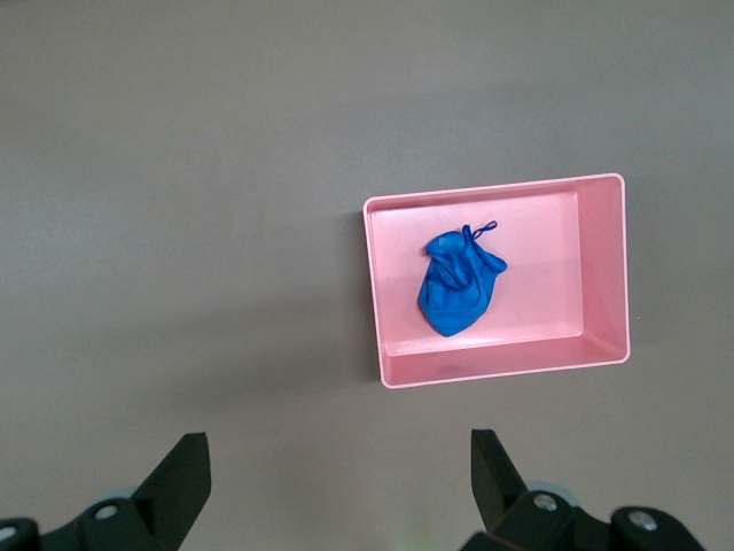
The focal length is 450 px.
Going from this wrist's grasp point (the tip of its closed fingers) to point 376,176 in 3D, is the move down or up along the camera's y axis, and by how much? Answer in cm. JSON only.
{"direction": "up", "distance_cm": 20.1}

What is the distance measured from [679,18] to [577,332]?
452mm

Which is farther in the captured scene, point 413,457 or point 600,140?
point 413,457

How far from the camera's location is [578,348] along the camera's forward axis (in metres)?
0.62

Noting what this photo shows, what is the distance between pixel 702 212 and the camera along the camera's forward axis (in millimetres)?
635

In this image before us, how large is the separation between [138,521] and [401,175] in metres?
0.57

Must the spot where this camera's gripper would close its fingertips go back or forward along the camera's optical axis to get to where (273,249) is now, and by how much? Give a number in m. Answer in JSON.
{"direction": "forward", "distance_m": 0.470}

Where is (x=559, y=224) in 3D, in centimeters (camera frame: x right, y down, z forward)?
(27.1, -7.6, 63.3)

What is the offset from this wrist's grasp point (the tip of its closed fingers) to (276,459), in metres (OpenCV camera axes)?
(-0.131, 0.218, 0.509)

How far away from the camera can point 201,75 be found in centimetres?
60.2

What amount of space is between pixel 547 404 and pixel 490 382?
9.5 centimetres

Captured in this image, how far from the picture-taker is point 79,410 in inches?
25.92

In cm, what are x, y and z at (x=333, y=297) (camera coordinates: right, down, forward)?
(-5.3, 3.0, 64.4)

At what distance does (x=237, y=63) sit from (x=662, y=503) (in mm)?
913

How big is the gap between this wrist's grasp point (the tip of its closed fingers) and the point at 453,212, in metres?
0.51

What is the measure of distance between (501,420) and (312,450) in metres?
0.29

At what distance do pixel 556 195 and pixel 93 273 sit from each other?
67.3 centimetres

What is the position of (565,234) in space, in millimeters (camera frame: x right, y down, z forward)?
(282, -61, 635)

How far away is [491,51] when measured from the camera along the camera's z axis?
603 mm

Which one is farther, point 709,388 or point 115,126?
point 709,388

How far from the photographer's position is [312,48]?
60.0cm

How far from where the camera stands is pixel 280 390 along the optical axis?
0.66 meters

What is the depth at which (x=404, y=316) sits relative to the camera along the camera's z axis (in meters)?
0.65

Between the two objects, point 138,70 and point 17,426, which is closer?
point 138,70

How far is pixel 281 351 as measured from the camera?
0.65 metres
